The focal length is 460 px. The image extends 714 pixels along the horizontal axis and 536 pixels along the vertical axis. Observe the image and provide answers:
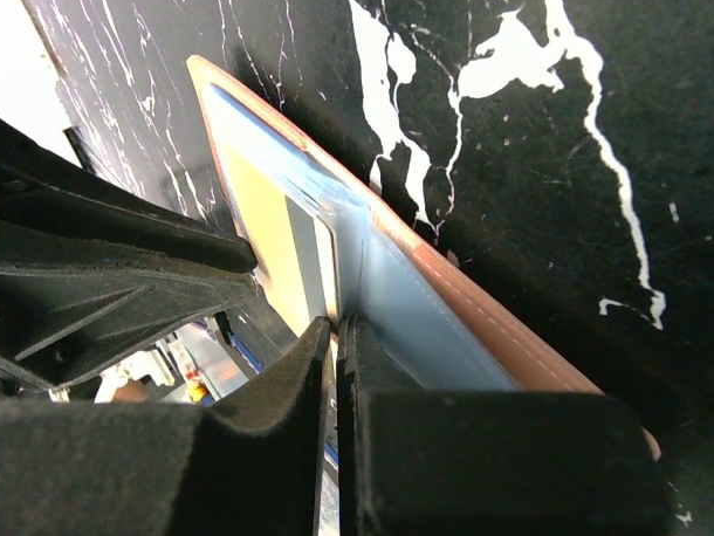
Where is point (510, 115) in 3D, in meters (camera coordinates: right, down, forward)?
(0.025, -0.025, 0.074)

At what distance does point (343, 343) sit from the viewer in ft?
0.399

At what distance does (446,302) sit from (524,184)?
0.036 m

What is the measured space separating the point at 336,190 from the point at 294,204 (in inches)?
0.84

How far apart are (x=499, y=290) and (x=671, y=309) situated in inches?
1.31

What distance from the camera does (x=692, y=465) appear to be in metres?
0.078

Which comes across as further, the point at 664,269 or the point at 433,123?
the point at 433,123

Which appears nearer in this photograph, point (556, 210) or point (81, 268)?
point (556, 210)

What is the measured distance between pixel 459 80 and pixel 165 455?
0.072m

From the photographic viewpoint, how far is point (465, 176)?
88 millimetres

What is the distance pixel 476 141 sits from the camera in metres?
0.082

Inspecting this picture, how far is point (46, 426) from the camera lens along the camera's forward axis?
3.2 cm

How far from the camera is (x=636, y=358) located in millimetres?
77

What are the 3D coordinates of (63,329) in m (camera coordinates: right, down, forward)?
(-0.098, 0.021, 0.153)

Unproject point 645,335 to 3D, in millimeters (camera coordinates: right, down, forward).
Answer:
(47, 11, 73)

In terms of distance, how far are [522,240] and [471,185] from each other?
14 millimetres

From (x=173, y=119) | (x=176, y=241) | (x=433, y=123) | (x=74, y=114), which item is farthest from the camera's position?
(x=74, y=114)

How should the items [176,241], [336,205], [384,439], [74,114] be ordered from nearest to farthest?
[384,439]
[336,205]
[176,241]
[74,114]

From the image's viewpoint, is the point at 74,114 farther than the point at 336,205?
Yes

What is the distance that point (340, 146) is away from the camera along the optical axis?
118 mm

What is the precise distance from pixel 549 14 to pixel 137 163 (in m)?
0.345

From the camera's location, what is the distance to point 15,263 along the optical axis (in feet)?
0.415

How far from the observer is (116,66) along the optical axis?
0.255 meters
